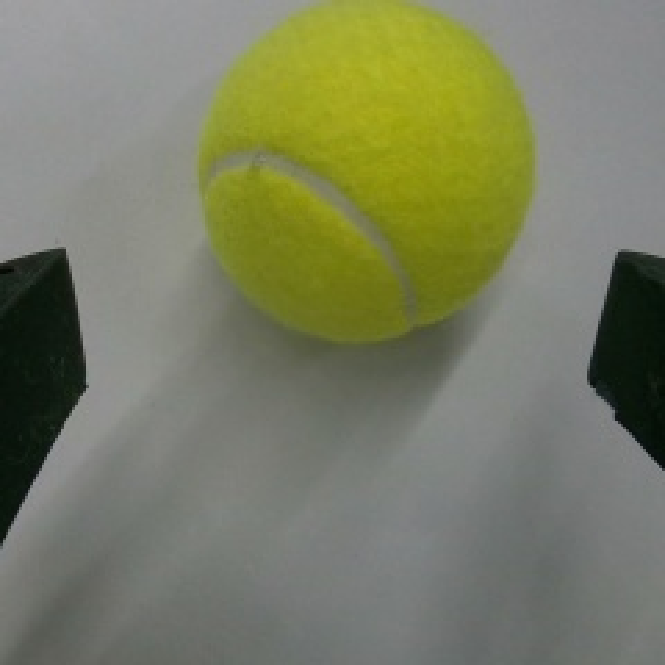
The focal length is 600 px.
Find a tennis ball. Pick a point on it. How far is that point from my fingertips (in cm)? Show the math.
Where the fingertips would meet: pixel (325, 306), depth ≈ 10.8 cm
Tennis ball: pixel (367, 167), depth ≈ 9.6 cm
Forward = object depth − fingertip depth = 9.6 − 10.8 = -1.2 cm
Right of the fingertips ≈ 0.6 cm
Down from the fingertips ≈ -2.2 cm
Total distance = √(forward² + right² + down²) = √((-1.2)² + 0.6² + (-2.2)²) = 2.6 cm
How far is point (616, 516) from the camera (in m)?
0.138
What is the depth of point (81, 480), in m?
0.128
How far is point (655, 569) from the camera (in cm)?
13.5
